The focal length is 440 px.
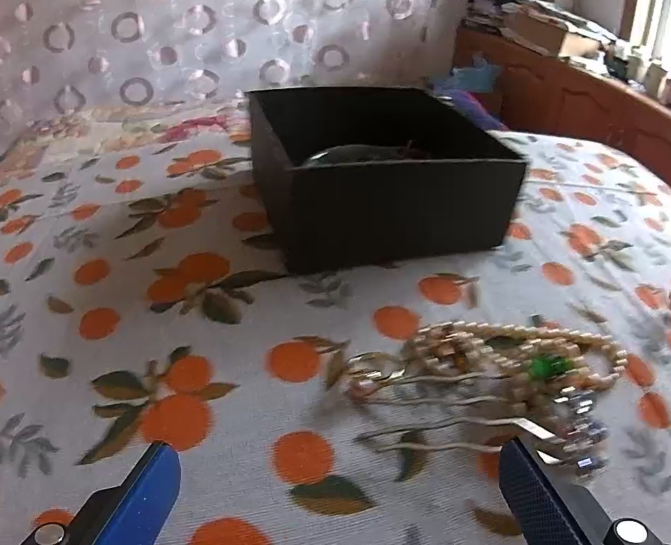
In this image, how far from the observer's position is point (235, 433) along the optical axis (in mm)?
143

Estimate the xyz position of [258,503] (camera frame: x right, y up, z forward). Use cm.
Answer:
(-2.5, -7.3, 12.3)

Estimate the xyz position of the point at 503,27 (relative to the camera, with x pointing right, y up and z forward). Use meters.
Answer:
(0.787, 1.206, 1.741)

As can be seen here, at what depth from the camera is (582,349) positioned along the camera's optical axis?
0.602ft

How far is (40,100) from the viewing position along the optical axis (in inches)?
62.31

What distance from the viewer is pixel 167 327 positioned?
180 mm

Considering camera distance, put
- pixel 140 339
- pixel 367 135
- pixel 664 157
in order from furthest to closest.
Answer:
pixel 664 157
pixel 367 135
pixel 140 339

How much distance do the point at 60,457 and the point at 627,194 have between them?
454mm

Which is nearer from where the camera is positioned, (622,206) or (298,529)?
(298,529)

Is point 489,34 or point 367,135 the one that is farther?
point 489,34

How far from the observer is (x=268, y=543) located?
0.112 m

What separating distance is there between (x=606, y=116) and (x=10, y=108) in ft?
8.249

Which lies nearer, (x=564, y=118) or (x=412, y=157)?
(x=412, y=157)

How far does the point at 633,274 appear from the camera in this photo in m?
0.238

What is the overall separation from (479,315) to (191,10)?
6.527 ft

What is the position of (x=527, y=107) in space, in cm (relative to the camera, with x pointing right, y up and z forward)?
(82.2, 73.7, 166.3)

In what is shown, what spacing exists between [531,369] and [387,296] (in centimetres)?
7.7

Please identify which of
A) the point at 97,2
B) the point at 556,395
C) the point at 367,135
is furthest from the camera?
the point at 97,2

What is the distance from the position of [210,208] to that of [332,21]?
196.0 centimetres

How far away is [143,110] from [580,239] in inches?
51.79

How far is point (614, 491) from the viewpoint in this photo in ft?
0.411

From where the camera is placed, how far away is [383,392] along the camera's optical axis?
0.526ft

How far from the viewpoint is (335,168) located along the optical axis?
178mm
